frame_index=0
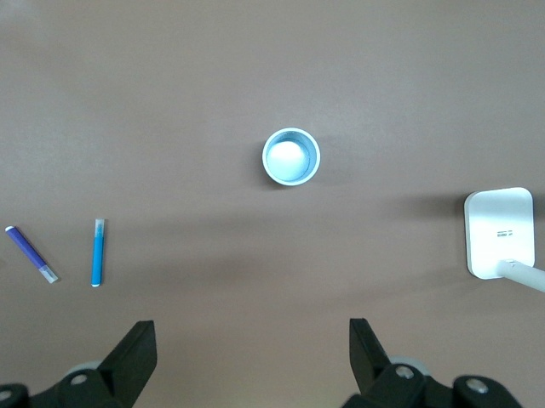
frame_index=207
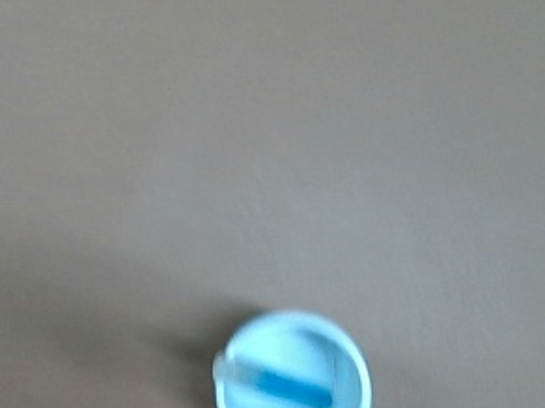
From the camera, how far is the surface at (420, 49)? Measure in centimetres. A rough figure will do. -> Around 54 cm
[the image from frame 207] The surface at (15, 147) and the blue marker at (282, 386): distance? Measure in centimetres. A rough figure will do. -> Around 26 cm
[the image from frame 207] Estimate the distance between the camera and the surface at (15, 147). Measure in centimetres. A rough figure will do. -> Around 52 cm
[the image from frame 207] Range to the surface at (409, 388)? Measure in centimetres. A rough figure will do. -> Around 52 cm
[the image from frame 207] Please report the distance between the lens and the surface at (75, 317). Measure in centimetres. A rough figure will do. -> Around 51 cm
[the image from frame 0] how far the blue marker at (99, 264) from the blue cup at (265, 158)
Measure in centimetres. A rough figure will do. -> Around 38 cm
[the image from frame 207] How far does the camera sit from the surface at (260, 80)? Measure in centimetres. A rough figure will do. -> Around 53 cm
